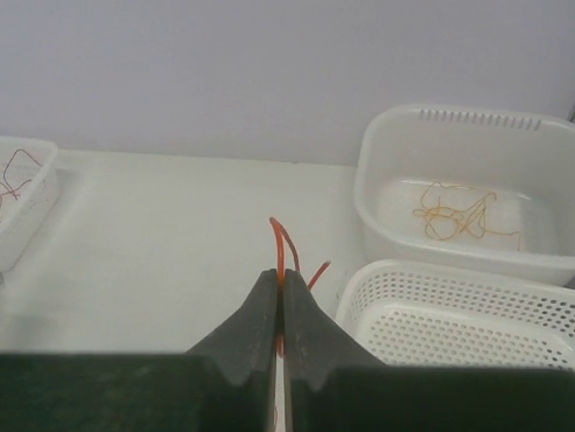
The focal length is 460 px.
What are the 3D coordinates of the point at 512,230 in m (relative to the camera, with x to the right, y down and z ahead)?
(0.375, 0.025, 0.759)

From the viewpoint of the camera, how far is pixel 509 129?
74.0cm

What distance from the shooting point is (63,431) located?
0.098 feet

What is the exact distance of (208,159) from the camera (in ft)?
3.065

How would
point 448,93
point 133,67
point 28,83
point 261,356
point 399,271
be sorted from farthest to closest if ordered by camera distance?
point 28,83
point 133,67
point 448,93
point 399,271
point 261,356

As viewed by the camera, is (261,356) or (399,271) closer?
(261,356)

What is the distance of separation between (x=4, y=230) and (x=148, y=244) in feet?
0.738

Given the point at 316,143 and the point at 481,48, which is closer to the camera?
the point at 481,48

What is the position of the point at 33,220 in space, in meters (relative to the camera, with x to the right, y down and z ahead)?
(-0.454, 0.008, 0.801)

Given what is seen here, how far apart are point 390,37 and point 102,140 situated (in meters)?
0.615

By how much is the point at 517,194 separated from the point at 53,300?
0.812 m

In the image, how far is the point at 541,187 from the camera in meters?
0.770

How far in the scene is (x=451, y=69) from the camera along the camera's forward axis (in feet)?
2.316

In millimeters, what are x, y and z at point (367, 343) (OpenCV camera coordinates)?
(115, 183, 647)

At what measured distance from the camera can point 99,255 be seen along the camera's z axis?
2.595 ft

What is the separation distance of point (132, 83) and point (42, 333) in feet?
1.488

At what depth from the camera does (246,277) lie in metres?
0.742

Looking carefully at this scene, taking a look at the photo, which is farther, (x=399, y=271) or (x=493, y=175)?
(x=493, y=175)

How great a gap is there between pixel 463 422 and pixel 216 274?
2.406 feet

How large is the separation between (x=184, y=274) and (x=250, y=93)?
13.06 inches

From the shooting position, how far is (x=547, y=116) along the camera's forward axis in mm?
732

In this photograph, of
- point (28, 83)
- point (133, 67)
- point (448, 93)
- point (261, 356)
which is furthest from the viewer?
point (28, 83)

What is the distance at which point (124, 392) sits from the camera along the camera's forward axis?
0.103ft
